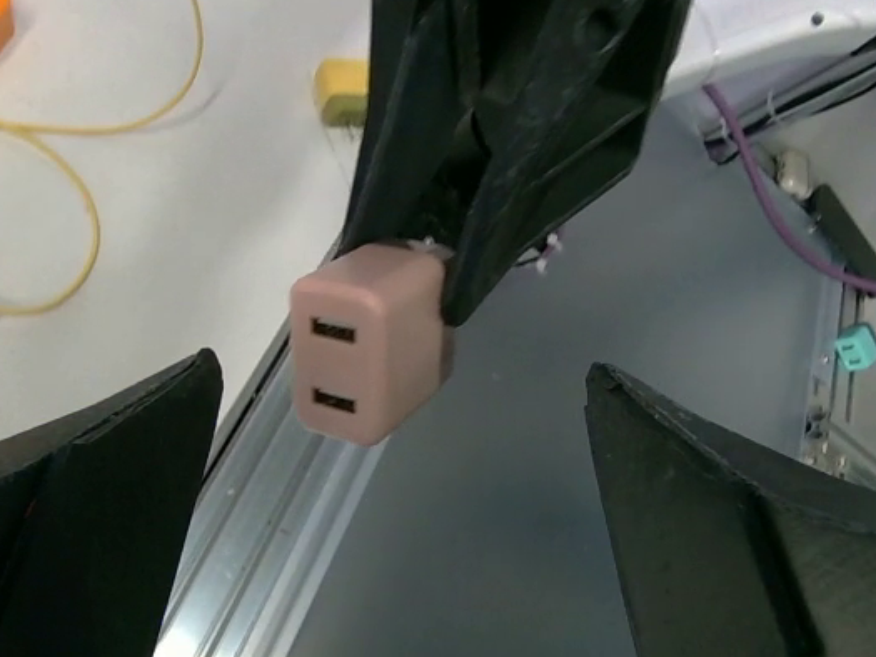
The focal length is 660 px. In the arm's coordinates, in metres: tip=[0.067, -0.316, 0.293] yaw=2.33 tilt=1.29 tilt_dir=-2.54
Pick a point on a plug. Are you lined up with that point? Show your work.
Plug: at (369, 334)
Where the gripper would land if lowered vertically: (398, 375)
Error right in the image ≈ -0.010 m
Error up in the image ≈ 0.007 m
Image right, in the arm's axes = (cos(yaw), sin(yaw)) = (cos(2.33), sin(2.33)) = (-0.688, 0.725)
Image up, in the arm's axes = (-sin(yaw), cos(yaw)) = (-0.725, -0.688)
Move = error right × image right + error up × image up = -0.010 × (-0.688, 0.725) + 0.007 × (-0.725, -0.688) = (0.002, -0.012) m
Goal = tip + move = (0.067, -0.316) + (0.002, -0.012) = (0.069, -0.328) m
Length of the move = √(0.002² + (-0.012)²) = 0.012 m
Lined up (within 0.02 m)? 0.012 < 0.02, so yes
